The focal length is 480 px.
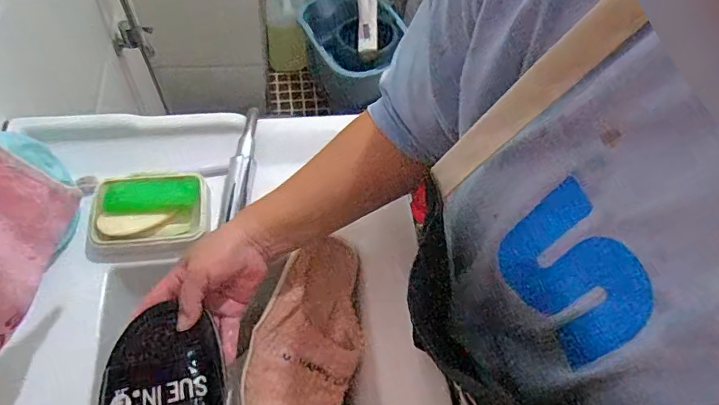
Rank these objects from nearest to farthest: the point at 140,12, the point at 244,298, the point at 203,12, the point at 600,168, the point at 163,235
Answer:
the point at 600,168
the point at 244,298
the point at 163,235
the point at 140,12
the point at 203,12

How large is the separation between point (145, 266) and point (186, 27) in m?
1.012

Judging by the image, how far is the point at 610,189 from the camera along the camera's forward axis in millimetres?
228

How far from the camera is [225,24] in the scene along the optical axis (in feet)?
4.712

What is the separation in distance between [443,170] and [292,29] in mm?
1573

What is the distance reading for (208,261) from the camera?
0.436 meters

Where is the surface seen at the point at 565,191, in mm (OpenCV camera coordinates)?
(100, -6, 243)

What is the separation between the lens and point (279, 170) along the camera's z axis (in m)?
0.571

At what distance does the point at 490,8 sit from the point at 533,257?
0.438ft

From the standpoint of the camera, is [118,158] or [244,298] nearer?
[244,298]

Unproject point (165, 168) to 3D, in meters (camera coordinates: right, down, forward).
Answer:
(-0.245, -0.043, 0.587)

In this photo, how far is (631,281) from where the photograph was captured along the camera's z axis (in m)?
0.228

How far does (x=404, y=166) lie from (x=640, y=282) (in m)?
0.242

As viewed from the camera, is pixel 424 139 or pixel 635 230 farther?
pixel 424 139

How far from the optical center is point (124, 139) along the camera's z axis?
55.1 centimetres

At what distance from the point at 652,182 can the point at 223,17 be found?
1415 mm

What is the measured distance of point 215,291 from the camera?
17.07 inches

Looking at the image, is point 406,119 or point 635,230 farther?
point 406,119

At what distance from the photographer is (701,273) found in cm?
20.6

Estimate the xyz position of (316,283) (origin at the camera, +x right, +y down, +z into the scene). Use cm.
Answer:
(-4.8, 8.7, 52.5)

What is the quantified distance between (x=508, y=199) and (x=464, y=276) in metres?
0.065

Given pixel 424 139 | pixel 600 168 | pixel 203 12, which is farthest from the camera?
pixel 203 12

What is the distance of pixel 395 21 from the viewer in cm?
147.1
